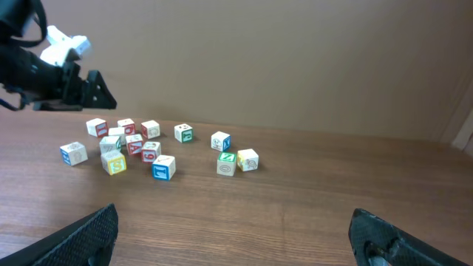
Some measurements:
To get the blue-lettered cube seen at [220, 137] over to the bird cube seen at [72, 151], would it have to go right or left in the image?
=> Left
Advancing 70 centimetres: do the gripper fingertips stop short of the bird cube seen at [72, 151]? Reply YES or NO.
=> NO
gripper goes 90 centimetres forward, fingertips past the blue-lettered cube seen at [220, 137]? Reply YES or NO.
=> YES
